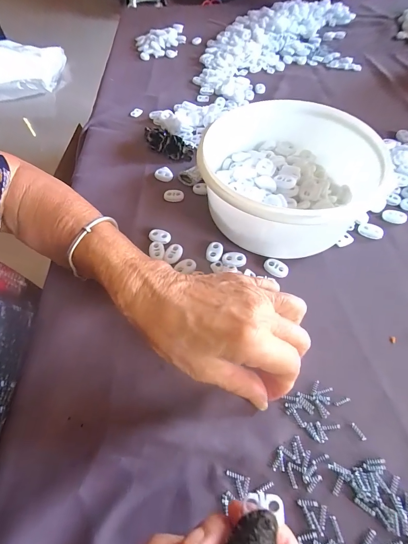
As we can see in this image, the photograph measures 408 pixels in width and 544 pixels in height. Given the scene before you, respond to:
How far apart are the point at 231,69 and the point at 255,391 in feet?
1.656

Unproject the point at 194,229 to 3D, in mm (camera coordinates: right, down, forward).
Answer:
(-10, -46, 305)

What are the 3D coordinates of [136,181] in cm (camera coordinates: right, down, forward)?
(-8.3, -11.1, 34.8)

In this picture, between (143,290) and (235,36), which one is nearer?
(143,290)

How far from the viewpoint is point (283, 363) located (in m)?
0.181

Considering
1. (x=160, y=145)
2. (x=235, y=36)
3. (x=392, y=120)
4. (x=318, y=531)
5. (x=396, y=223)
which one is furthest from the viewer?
(x=235, y=36)

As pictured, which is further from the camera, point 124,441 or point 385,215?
point 385,215

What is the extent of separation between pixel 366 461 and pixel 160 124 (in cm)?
42.0

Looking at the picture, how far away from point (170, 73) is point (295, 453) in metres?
0.568

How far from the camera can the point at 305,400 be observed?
0.713 ft

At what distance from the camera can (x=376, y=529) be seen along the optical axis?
181mm

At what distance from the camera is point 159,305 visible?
0.600ft

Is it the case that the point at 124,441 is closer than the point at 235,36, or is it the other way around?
the point at 124,441

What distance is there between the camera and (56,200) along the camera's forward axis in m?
0.234

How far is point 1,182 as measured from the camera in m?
0.222

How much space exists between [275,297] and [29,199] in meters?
0.211

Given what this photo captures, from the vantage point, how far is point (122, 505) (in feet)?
0.621

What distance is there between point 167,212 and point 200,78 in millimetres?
297

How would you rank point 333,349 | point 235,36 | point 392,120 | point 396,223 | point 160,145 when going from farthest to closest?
point 235,36 → point 392,120 → point 160,145 → point 396,223 → point 333,349

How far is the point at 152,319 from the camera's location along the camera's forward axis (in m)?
0.183

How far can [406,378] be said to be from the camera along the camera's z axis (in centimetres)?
22.5

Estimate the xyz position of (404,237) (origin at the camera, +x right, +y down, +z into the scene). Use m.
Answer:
(0.200, -0.036, 0.295)

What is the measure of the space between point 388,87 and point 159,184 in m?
0.394
